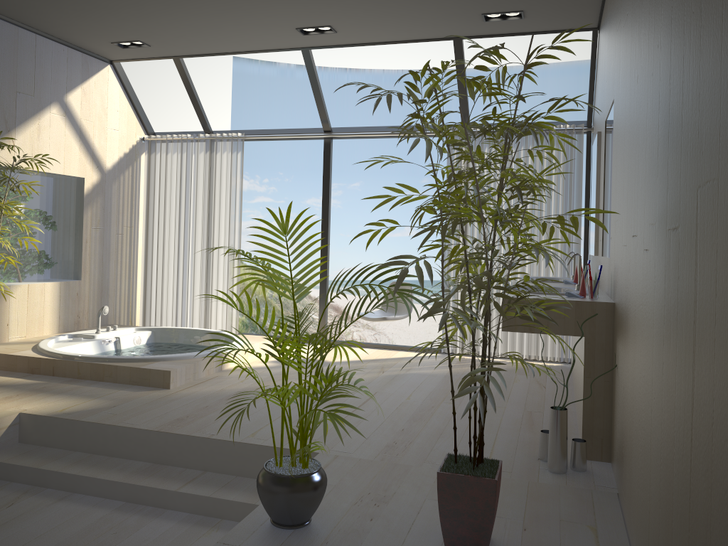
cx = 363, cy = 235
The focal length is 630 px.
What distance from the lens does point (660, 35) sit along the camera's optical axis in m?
1.85

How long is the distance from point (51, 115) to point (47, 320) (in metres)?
1.81

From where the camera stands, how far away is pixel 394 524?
231 cm

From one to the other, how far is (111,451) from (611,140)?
10.6 feet

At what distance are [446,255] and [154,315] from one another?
3.21m

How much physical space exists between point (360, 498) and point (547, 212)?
365cm

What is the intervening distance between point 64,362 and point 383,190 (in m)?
12.4

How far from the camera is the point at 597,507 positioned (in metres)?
2.52

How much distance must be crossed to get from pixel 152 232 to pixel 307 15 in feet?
10.3

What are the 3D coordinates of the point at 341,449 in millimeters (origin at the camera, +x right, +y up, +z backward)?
(-111, -1063, -3121)

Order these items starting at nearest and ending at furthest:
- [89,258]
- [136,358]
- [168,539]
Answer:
[168,539], [136,358], [89,258]

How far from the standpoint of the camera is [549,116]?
6.96 feet

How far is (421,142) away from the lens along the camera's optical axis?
1636 cm

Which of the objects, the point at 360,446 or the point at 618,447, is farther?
the point at 360,446

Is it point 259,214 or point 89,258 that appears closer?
point 89,258

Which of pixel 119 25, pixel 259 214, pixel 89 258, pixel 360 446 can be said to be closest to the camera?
pixel 360 446

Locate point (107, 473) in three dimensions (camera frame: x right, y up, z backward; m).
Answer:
(-1.29, -1.20, -3.17)

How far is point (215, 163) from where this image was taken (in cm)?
648

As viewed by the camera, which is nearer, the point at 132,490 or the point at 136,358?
the point at 132,490

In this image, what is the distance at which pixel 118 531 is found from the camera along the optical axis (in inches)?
108

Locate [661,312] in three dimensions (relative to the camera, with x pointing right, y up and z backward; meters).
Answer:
(0.80, -0.21, -1.70)

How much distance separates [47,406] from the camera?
3745 millimetres

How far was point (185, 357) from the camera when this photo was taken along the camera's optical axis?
4.65 m
